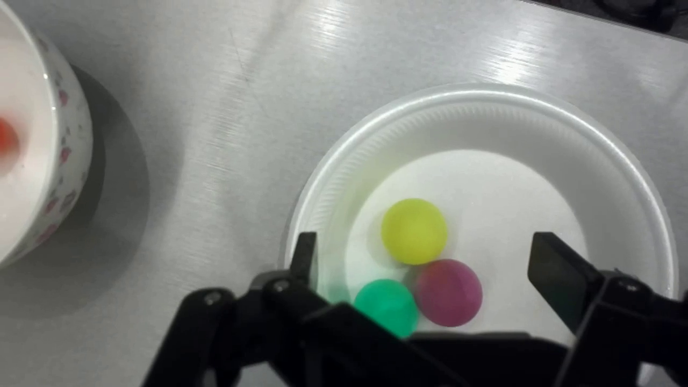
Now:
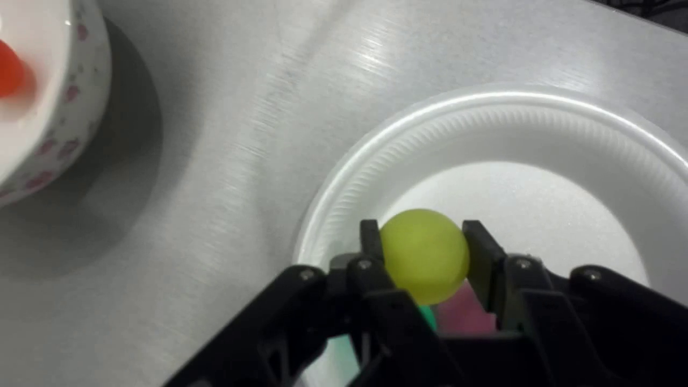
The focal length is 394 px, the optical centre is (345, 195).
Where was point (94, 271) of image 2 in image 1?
[108, 301]
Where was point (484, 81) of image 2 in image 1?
[429, 81]
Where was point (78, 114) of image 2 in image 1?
[72, 170]
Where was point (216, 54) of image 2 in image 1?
[183, 87]
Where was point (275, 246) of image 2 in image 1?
[268, 253]
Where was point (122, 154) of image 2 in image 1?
[112, 191]
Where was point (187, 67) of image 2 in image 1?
[159, 102]
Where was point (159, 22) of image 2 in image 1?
[124, 63]
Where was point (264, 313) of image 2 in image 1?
on the gripper
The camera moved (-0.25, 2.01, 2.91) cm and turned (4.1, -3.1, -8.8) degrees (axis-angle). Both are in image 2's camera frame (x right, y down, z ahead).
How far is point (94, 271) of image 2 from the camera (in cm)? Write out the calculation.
Match in image 1: (108, 301)
Lens distortion: small
With the camera's turn undone = (108, 301) rotated by (-4.1, 3.1, 8.8) degrees = (117, 292)
Disparity in x = 117 - 94 = 23 px
Pixels from centre = 117 - 345 = -228 px
Depth = (focal length * move right - pixels from centre * move ahead) / disparity = (394 * (-0.25) - (-228) * 2.91) / 23 = (-98.5 - (-663.48)) / 23 = 564.98 / 23 = 24.6 cm
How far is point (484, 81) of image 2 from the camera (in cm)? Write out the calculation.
Match in image 1: (429, 81)
Lens distortion: small
With the camera's turn undone = (429, 81) rotated by (-4.1, 3.1, 8.8) degrees = (464, 125)
Disparity in y = 125 - 81 = 44 px
Pixels from centre = 125 - 195 = -70 px
Depth = (focal length * move down - pixels from centre * move ahead) / disparity = (394 * 2.01 - (-70) * 2.91) / 44 = (791.94 - (-203.7)) / 44 = 995.64 / 44 = 22.6 cm
